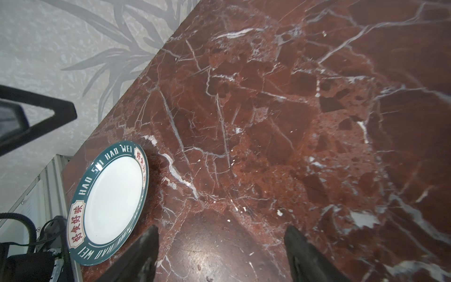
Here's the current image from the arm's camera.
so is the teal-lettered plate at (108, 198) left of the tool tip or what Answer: Yes
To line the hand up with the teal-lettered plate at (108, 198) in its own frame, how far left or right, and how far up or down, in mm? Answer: 218 left and 140 down
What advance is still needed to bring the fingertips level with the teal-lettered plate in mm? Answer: 165
